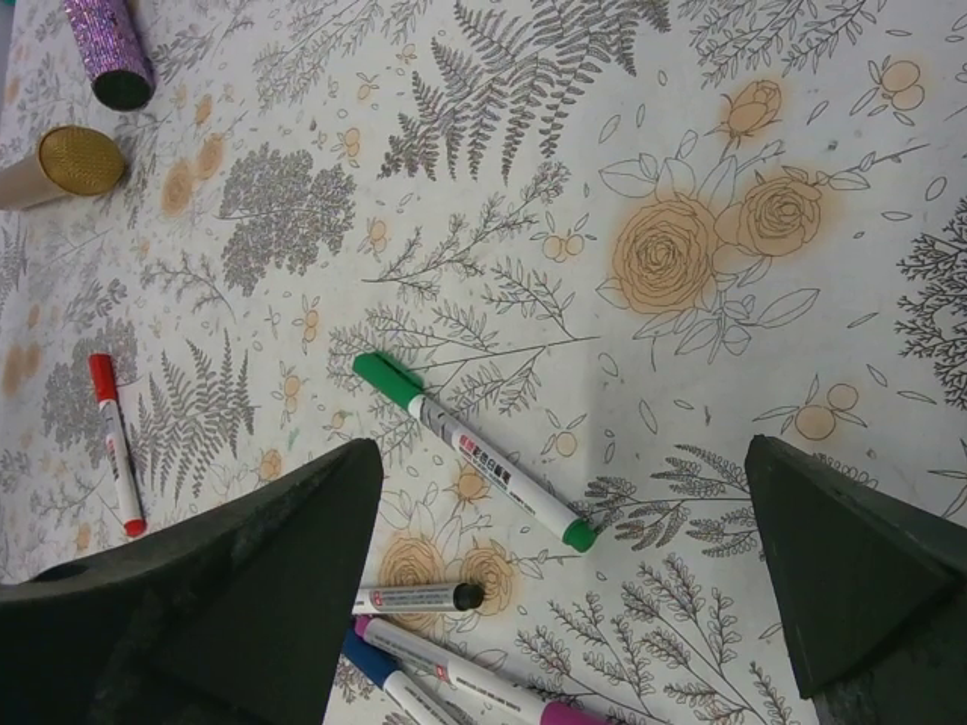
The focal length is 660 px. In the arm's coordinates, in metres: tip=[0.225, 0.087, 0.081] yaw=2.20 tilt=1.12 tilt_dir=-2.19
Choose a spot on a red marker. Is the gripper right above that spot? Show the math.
Red marker: at (100, 361)
Where the gripper would land: (699, 454)
Error right in the image ≈ -0.437 m
Error up in the image ≈ 0.069 m
Image right, in the arm's axes = (cos(yaw), sin(yaw)) = (cos(2.20), sin(2.20)) = (-0.589, 0.808)
Image up, in the arm's axes = (-sin(yaw), cos(yaw)) = (-0.808, -0.589)
Move = error right * image right + error up * image up = -0.437 * (-0.589, 0.808) + 0.069 * (-0.808, -0.589) = (0.202, -0.394) m
New position = tip + move = (0.225, 0.087) + (0.202, -0.394) = (0.427, -0.307) m
Distance to move = sqrt(0.202^2 + (-0.394)^2) = 0.443 m
Lined up (within 0.02 m)? 0.443 >= 0.02, so no
